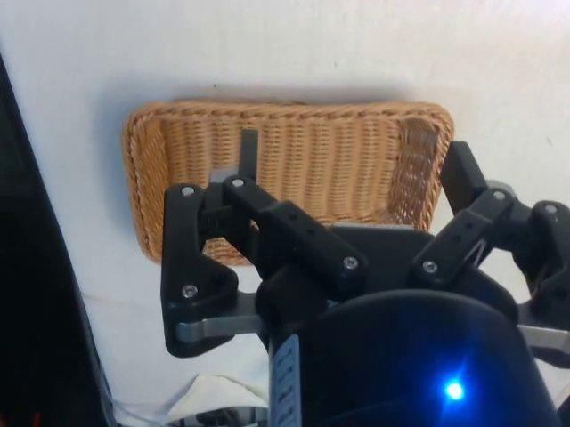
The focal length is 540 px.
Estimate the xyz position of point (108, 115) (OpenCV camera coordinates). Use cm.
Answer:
(-16.7, -10.1, 51.0)

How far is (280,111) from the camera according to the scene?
1.496 ft

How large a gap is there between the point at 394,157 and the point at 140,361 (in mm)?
474

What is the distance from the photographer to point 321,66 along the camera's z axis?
1.620ft

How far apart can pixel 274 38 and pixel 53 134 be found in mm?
229

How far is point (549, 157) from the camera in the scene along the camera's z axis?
23.25 inches

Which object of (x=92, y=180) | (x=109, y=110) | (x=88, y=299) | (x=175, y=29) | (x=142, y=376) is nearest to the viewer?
(x=175, y=29)

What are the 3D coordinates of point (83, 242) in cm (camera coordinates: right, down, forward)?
(-23.0, 2.2, 61.5)

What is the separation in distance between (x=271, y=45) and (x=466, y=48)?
0.580ft

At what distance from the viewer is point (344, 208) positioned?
1.974 ft

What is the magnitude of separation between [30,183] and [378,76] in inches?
14.09

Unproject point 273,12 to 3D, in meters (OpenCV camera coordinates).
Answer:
(-0.011, -0.177, 0.457)

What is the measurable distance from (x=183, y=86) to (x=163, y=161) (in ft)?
0.253

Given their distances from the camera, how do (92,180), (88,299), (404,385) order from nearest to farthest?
1. (404,385)
2. (92,180)
3. (88,299)

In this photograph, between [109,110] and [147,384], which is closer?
[109,110]

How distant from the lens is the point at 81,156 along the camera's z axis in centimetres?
53.7

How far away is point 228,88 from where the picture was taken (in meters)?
0.501

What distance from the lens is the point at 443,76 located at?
1.681 ft

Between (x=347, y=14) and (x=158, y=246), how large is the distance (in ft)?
0.936

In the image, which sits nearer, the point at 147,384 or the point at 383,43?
the point at 383,43

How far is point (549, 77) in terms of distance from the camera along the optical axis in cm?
52.3

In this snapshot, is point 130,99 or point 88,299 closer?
point 130,99

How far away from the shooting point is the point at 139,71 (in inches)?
19.02
